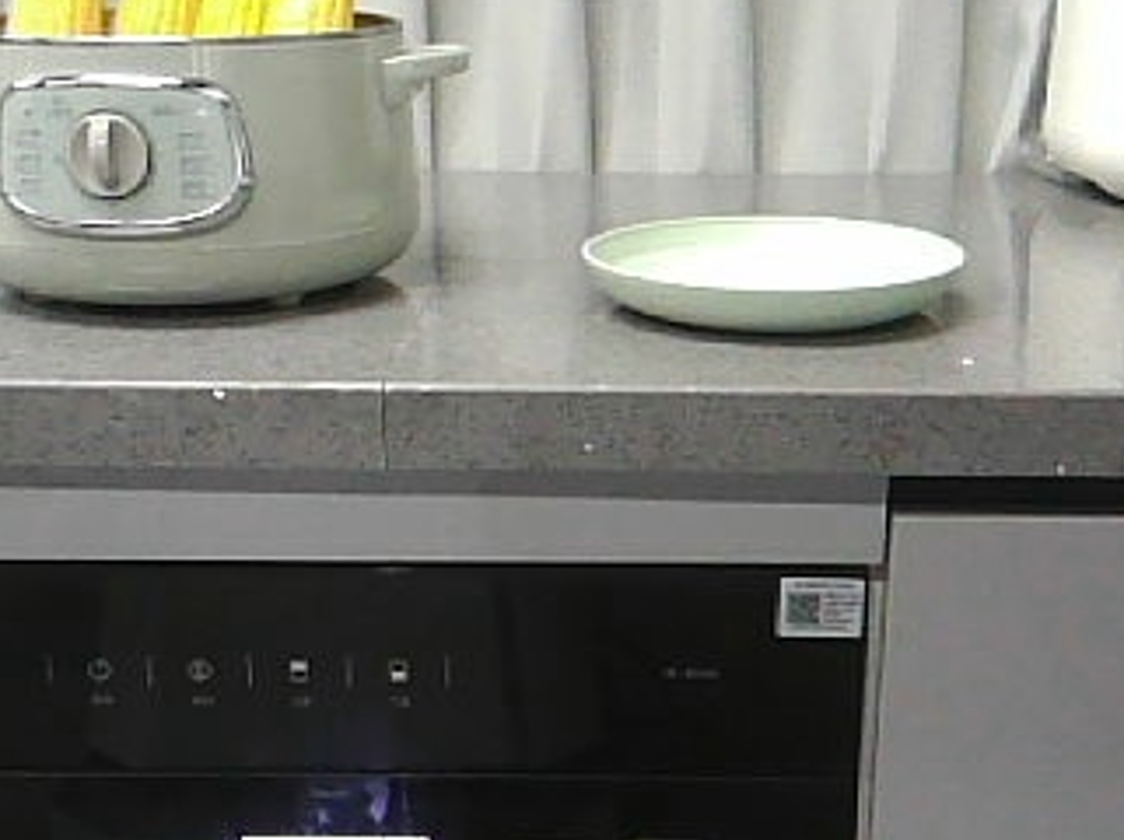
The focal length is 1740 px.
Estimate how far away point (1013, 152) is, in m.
1.348
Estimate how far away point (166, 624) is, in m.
0.825
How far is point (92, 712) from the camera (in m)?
0.843
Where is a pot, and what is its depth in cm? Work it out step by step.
Location: (134, 166)
Edge pixels: (176, 40), (176, 302)
Size in the image = 302 - 40 = 262 px
Actual size ~ 12.4 cm
Distance = focal length * actual size / size in the image = 1740 * 12.4 / 262 = 82.4 cm
